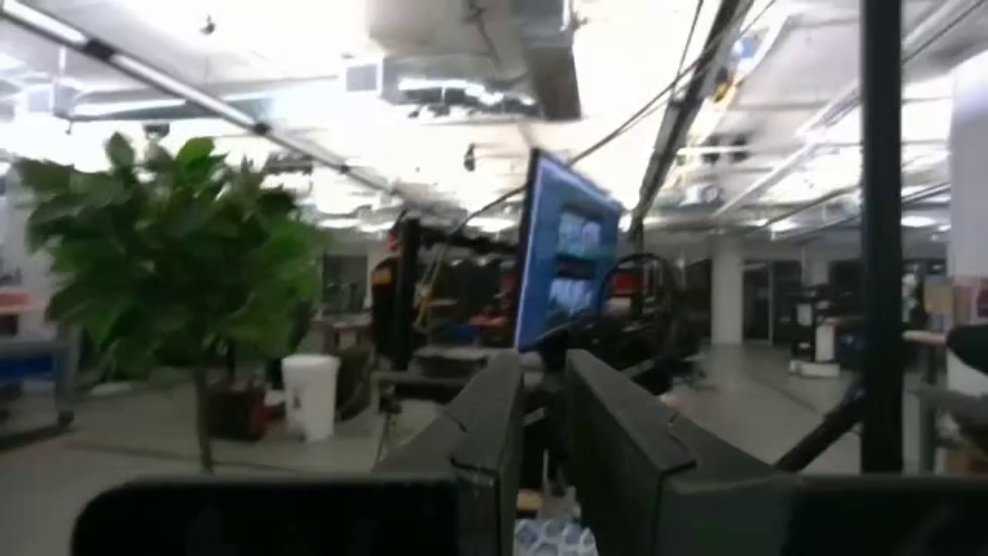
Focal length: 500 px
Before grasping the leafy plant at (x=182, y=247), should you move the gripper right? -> no
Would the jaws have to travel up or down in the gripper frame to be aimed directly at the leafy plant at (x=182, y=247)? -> down
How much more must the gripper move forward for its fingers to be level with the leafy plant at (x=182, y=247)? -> 24.9 centimetres
